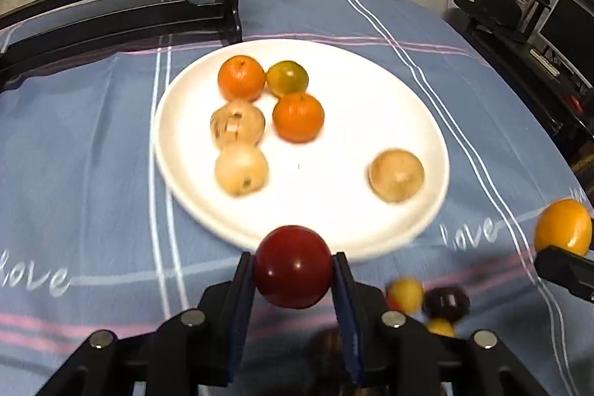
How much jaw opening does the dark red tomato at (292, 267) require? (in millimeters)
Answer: Approximately 29 millimeters
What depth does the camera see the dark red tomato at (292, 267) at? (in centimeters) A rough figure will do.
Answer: Approximately 11 centimeters
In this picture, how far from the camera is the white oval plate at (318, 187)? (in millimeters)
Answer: Approximately 248 millimeters
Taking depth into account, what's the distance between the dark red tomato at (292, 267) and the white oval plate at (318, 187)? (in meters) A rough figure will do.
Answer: Approximately 0.15 meters
